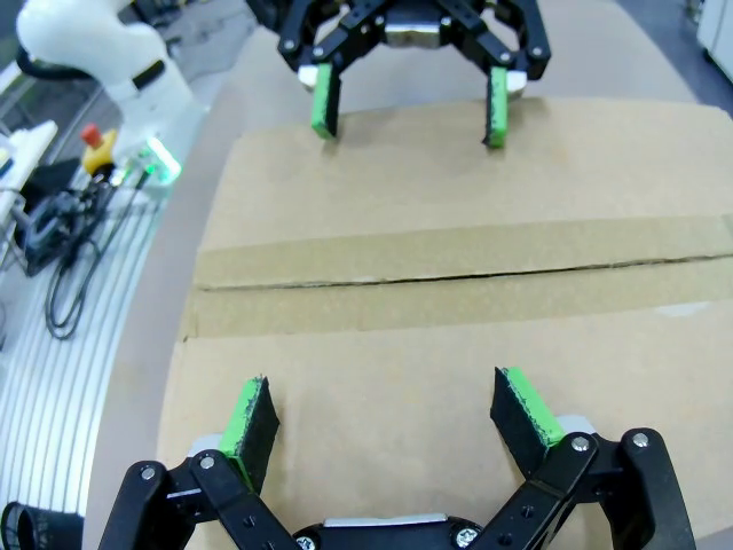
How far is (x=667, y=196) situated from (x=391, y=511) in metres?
0.194

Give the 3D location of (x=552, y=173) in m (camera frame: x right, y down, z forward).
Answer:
(0.092, -0.054, 0.187)

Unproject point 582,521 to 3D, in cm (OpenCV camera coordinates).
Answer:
(7.2, 8.0, 11.0)

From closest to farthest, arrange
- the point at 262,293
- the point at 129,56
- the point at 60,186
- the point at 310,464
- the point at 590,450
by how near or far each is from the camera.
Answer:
the point at 590,450 → the point at 310,464 → the point at 262,293 → the point at 129,56 → the point at 60,186

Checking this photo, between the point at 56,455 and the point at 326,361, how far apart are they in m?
0.528

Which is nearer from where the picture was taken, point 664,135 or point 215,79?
point 664,135

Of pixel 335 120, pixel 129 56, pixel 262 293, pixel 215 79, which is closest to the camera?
pixel 262 293

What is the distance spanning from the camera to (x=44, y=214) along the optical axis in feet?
2.003

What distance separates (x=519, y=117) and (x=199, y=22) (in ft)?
11.106

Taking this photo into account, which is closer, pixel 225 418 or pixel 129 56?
pixel 225 418

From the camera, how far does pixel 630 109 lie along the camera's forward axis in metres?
0.207

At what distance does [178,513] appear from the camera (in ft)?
0.291

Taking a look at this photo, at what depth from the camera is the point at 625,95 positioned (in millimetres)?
361

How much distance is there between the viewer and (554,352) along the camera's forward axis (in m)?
0.142

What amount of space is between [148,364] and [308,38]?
27.2 cm

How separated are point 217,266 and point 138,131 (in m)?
0.500

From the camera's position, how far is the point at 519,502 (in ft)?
0.241

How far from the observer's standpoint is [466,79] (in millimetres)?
408

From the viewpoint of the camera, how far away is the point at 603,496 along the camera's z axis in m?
0.088

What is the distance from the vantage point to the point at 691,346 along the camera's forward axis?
0.425 ft

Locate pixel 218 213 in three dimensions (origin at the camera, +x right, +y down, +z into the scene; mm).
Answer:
(-79, -37, 210)

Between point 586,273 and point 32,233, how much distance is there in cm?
84.8

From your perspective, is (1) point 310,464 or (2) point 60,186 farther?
(2) point 60,186
